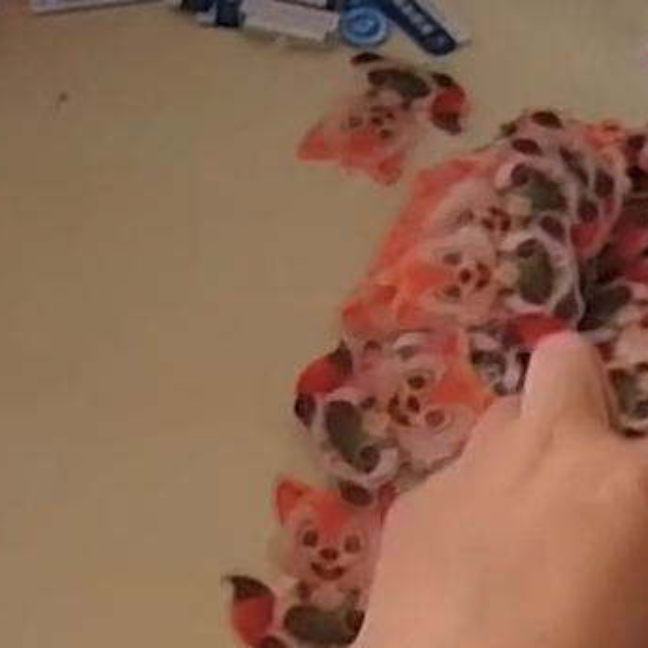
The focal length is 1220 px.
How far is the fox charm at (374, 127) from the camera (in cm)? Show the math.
Opposite edges: (300, 157), (465, 90)
Actual size ≈ 6.7 cm
Size in pixels = √((465 − 300)² + (157 − 90)²) = 178 px
Distance from the camera = focal length × actual size ÷ size in pixels = 1220 × 6.7 ÷ 178 = 45.9 cm
